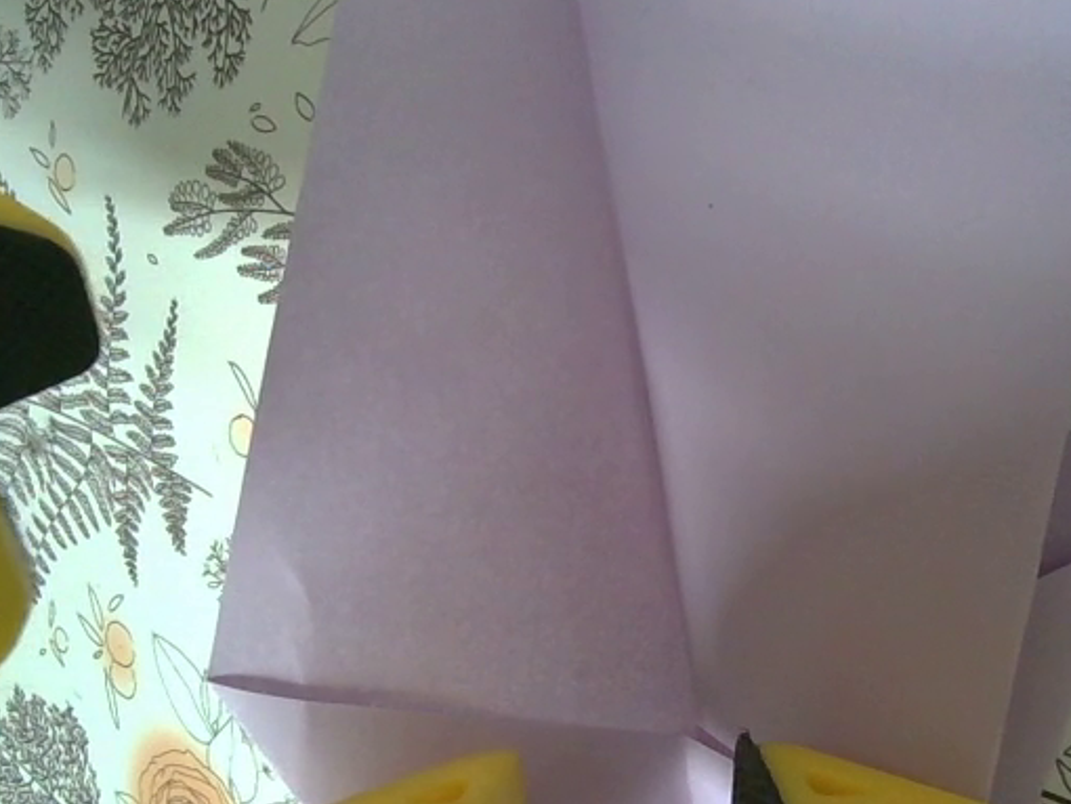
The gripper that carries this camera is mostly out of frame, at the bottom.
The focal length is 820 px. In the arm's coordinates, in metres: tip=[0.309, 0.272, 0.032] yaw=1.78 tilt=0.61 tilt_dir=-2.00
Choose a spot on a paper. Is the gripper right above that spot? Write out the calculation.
Paper: pixel (841, 208)
Spot straight below the gripper: (680, 745)
Offset right in the image ≈ 0.020 m
Offset up in the image ≈ 0.064 m
Image right, in the arm's axes = (cos(yaw), sin(yaw)) = (cos(1.78), sin(1.78)) = (-0.208, 0.978)
Image up, in the arm's axes = (-sin(yaw), cos(yaw)) = (-0.978, -0.208)
Move = offset right · image right + offset up · image up = 0.020 · (-0.208, 0.978) + 0.064 · (-0.978, -0.208) = (-0.067, 0.006) m
Target = tip + move = (0.309, 0.272) + (-0.067, 0.006) = (0.242, 0.278) m
Length of the move = √((-0.067)² + 0.006²) = 0.067 m
Lined up (within 0.02 m)? 0.067 ≥ 0.02, so no
